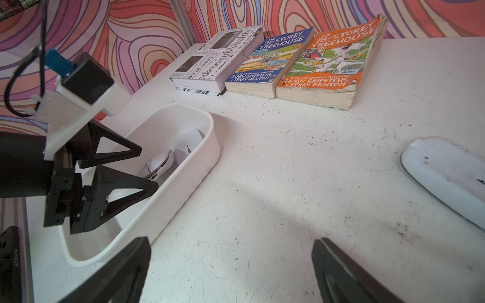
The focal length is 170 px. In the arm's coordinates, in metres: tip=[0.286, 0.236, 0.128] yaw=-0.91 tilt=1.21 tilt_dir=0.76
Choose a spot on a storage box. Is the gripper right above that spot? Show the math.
Storage box: at (188, 178)
Where the gripper would land: (265, 279)
Error right in the picture ≈ -0.093 m
Error up in the picture ≈ 0.112 m
Picture right, in the arm's axes = (cos(yaw), sin(yaw)) = (cos(-0.91), sin(-0.91)) = (0.614, -0.790)
Picture up, in the arm's axes = (-sin(yaw), cos(yaw)) = (0.790, 0.614)
Move = error right * picture right + error up * picture up = -0.093 * (0.614, -0.790) + 0.112 * (0.790, 0.614) = (0.031, 0.142) m
Target = tip + move = (0.286, 0.236) + (0.031, 0.142) = (0.317, 0.378) m
Distance to move = sqrt(0.031^2 + 0.142^2) = 0.145 m
Lined up (within 0.02 m)? 0.145 >= 0.02, so no
